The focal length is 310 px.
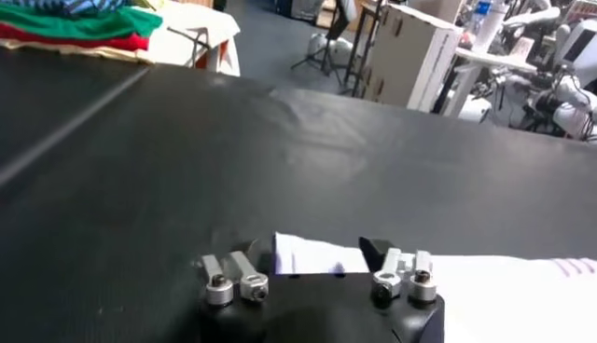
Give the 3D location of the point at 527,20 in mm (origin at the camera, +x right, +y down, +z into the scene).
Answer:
(1695, -1131, 2253)

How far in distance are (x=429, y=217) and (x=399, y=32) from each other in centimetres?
137.4

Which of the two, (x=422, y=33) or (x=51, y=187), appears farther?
(x=422, y=33)

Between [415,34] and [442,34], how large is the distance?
165 mm

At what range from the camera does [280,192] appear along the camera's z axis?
315 millimetres

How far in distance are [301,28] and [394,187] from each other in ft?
17.205

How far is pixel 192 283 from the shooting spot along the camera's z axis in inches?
8.49

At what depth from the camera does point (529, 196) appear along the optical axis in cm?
40.7

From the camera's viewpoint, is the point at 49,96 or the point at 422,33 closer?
the point at 49,96

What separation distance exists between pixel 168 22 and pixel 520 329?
0.864 meters

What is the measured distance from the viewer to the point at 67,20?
491 mm

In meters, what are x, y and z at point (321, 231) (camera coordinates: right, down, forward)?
(0.020, 0.054, 0.282)

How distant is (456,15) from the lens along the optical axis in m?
2.067

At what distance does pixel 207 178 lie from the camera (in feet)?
1.023

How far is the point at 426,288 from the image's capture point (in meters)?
0.154

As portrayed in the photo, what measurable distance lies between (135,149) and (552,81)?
184.5cm

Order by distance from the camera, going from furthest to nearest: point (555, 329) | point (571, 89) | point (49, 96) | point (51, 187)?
point (571, 89) → point (49, 96) → point (51, 187) → point (555, 329)

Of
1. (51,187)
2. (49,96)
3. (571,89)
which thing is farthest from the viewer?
(571,89)

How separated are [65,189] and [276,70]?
302.8 centimetres

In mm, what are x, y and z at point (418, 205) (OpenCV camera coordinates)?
(134, 37, 343)

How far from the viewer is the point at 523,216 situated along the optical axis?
36.6cm

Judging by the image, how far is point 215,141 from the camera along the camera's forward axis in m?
0.370

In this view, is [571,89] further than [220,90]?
Yes
